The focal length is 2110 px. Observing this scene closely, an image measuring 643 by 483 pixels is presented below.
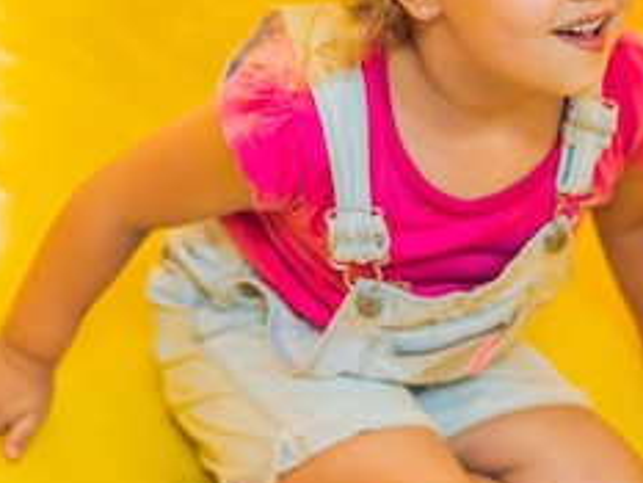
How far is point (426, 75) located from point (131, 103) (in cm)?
41

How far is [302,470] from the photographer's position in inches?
46.3

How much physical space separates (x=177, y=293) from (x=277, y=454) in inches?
5.6

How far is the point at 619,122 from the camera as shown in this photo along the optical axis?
1.19 m

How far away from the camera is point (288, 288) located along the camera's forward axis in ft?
4.01

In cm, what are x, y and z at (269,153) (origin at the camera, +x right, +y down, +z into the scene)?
(-3, -5, 113)

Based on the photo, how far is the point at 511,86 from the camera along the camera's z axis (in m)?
1.14

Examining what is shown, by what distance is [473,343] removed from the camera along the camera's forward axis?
1.21 meters

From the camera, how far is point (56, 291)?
1.22 metres

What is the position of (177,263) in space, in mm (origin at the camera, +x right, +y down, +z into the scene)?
(-87, 13, 1274)

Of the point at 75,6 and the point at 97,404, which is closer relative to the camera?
the point at 97,404

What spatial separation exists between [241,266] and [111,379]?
0.12 m

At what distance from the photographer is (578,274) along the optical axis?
56.8 inches

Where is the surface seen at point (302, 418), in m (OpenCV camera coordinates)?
(-0.01, 0.10, 1.19)

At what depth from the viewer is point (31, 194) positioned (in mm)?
1424

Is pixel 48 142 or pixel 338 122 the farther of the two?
pixel 48 142

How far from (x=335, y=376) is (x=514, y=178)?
6.1 inches

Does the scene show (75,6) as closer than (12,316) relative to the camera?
No

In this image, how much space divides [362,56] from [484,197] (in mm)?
105

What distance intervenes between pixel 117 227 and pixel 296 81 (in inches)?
5.5

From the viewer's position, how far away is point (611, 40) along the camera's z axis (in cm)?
106
